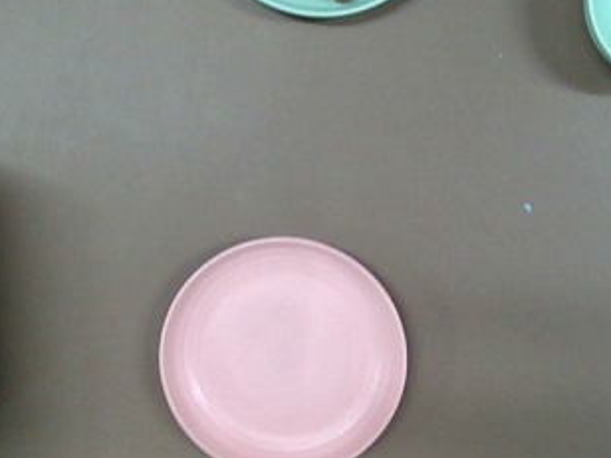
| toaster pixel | can't see any toaster |
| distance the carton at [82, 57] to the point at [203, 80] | carton not visible |
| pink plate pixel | [280, 359] |
